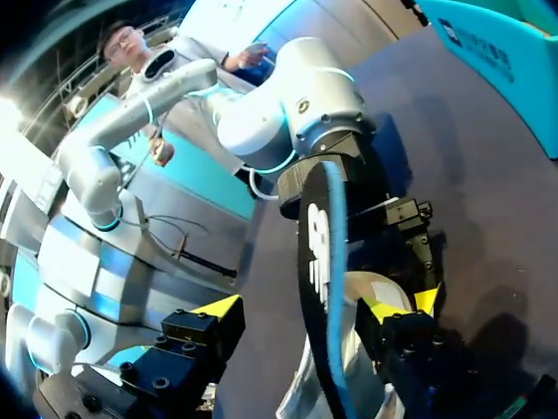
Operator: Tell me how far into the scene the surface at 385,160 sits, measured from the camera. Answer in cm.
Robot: 28.0 centimeters
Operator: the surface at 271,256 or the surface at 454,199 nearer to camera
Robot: The surface at 454,199
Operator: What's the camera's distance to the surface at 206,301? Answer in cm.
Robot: 71.3 centimeters
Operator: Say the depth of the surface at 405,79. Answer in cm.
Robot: 31.6 centimeters
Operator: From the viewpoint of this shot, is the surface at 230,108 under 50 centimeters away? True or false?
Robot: True
